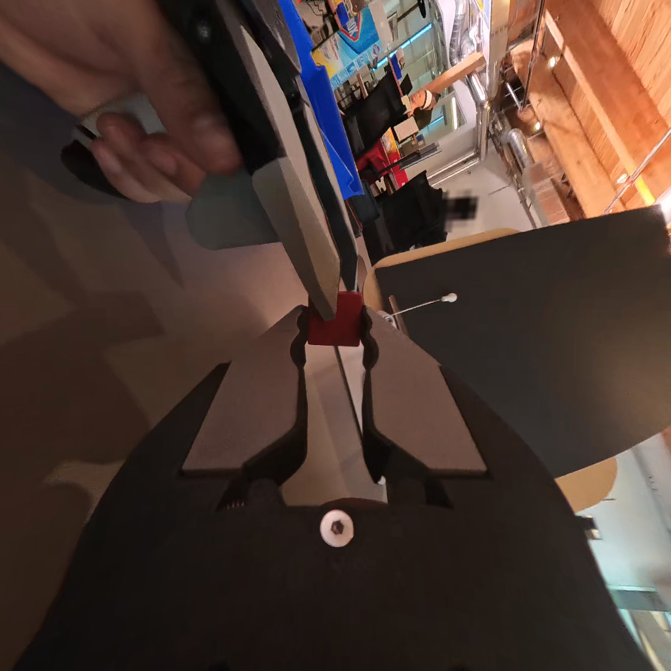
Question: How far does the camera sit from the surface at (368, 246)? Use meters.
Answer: 2.137 m

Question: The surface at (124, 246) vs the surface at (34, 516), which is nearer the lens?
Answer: The surface at (34, 516)

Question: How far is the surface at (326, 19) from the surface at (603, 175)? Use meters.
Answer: 4.625 m

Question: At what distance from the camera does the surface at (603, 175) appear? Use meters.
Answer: 4.214 m

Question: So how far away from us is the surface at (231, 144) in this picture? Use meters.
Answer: 0.099 m

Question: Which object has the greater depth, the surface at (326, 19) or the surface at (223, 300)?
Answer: The surface at (326, 19)

